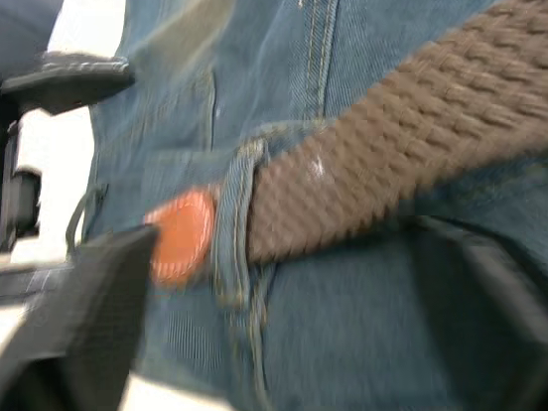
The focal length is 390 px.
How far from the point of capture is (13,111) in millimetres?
178

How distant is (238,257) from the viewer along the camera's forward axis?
0.131 m

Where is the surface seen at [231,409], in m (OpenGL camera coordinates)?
(-0.015, -0.073, -0.139)

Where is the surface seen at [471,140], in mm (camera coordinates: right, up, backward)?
(40, 13, -79)

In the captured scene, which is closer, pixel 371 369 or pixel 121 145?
pixel 371 369

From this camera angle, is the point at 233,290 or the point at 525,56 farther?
the point at 233,290

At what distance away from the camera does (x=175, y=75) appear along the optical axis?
24.4cm

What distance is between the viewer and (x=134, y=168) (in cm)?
25.0

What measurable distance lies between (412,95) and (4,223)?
0.545 feet

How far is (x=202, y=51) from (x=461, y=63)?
6.81 inches

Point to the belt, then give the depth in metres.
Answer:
[401, 167], 0.090 metres

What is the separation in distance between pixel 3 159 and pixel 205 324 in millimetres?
116

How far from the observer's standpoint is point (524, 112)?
0.074 m

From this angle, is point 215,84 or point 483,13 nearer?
point 483,13

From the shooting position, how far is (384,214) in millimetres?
96

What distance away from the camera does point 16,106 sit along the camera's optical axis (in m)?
0.178

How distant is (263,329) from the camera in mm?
125

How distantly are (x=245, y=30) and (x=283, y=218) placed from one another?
4.65 inches
